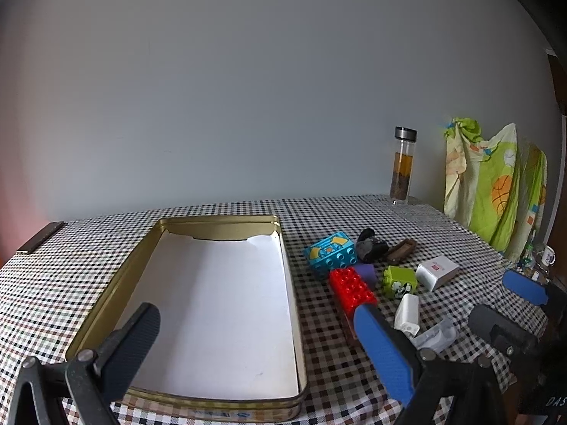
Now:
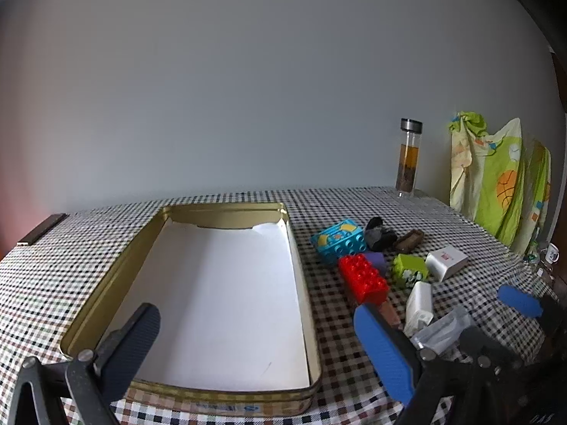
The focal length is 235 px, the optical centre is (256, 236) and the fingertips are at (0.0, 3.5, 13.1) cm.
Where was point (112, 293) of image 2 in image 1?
[113, 305]
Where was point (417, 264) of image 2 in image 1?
[407, 276]
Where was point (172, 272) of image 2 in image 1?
[170, 284]
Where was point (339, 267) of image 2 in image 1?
[330, 280]
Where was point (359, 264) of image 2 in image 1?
[349, 277]
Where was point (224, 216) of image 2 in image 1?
[219, 229]
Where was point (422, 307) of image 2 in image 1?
[409, 319]
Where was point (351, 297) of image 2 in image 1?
[341, 309]
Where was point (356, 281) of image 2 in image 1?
[345, 295]
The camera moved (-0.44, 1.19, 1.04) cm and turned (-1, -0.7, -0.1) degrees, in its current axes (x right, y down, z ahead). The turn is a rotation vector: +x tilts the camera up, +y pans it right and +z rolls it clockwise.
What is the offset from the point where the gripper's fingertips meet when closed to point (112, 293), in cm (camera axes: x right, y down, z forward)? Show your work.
In image 1: (113, 305)
Lens distortion: too large to triangulate
Estimated depth ≈ 20.4 cm
Right of the camera ≈ -14.8 cm
Down from the camera ≈ 5.9 cm
Offset = (right, down, depth) - fingertips = (-14.8, 5.9, 20.4) - (0.0, 3.5, 13.1) = (-14.8, 2.4, 7.3) cm
Would the fingertips close on that exact spot? no
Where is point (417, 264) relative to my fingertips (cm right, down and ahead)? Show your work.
In image 1: (407, 276)
Lens distortion: too large to triangulate
Estimated depth ≈ 23.5 cm
Right of the camera ≈ 19.5 cm
Down from the camera ≈ 3.4 cm
Offset = (right, down, depth) - fingertips = (19.5, 3.4, 23.5) - (0.0, 3.5, 13.1) = (19.5, -0.1, 10.4) cm
Would the fingertips close on that exact spot? no
